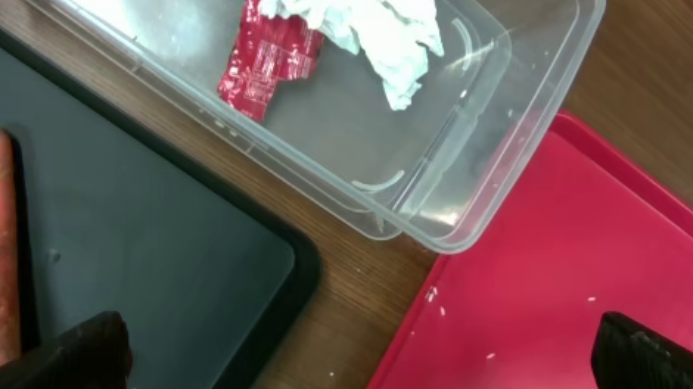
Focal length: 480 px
What distance is point column 120, row 208 from the camera at in cm? Number only. -> 29.6
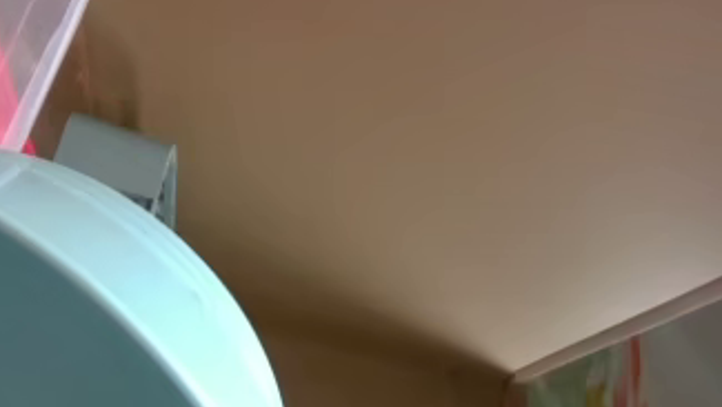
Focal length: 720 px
What distance is point column 505, row 96 from the camera at in cm? Number only. -> 67.2
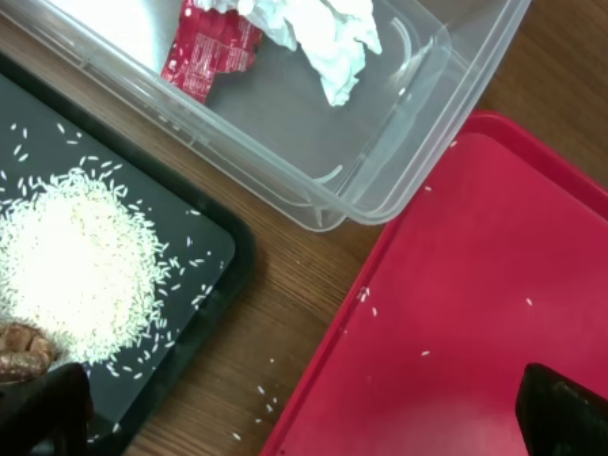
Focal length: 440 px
What distance is point column 80, row 441 from the camera at in cm? Number only. -> 9.2
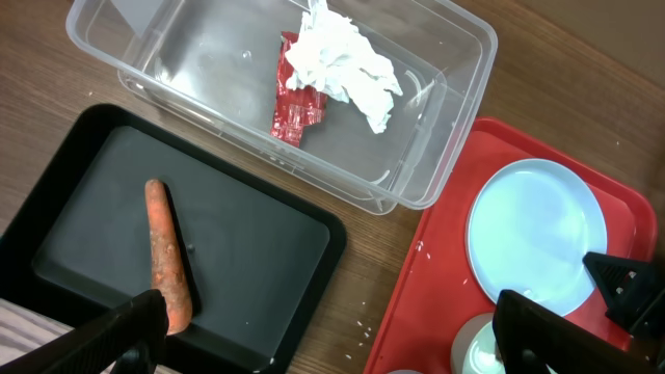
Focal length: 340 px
What distance is point column 41, row 258 from the camera at in cm? Number only. -> 31.6
